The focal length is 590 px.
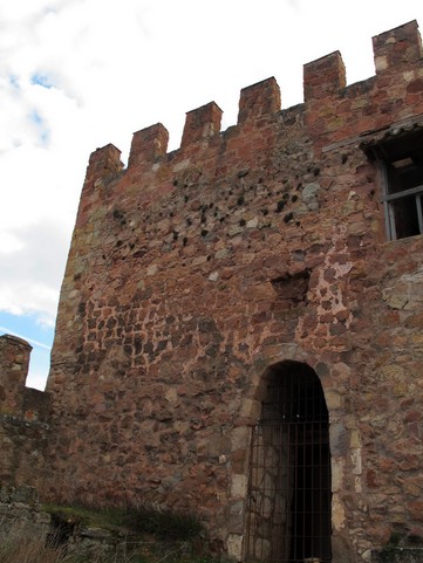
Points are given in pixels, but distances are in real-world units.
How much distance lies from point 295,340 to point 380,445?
175cm

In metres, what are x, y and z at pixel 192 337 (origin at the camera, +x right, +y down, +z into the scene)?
(-0.28, 0.84, 8.84)

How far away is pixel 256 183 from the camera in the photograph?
30.3ft

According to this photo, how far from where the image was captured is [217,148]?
10.1 meters

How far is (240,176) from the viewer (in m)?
9.47

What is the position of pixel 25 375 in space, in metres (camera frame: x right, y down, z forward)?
(-3.04, 1.53, 9.73)

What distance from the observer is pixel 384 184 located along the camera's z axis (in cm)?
787

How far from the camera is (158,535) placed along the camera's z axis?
7651 mm

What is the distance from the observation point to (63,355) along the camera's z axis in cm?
1045

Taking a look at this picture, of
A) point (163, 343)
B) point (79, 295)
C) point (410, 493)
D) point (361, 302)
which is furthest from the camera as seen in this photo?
point (79, 295)

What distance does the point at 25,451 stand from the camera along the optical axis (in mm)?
9532

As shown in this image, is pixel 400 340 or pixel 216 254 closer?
pixel 400 340

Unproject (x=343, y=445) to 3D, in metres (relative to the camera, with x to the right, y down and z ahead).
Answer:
(1.53, 1.90, 6.81)

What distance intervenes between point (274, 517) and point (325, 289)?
3.05 m

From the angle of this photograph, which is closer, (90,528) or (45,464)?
(90,528)

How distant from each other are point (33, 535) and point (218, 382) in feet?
10.5

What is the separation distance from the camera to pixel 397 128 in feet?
25.3

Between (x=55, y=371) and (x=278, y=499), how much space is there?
4670 mm

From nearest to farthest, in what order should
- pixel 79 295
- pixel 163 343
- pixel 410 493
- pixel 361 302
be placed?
pixel 410 493 < pixel 361 302 < pixel 163 343 < pixel 79 295

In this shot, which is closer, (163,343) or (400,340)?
(400,340)

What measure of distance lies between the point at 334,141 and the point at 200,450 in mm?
4789

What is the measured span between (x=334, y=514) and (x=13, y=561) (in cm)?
370

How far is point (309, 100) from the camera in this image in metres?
9.13
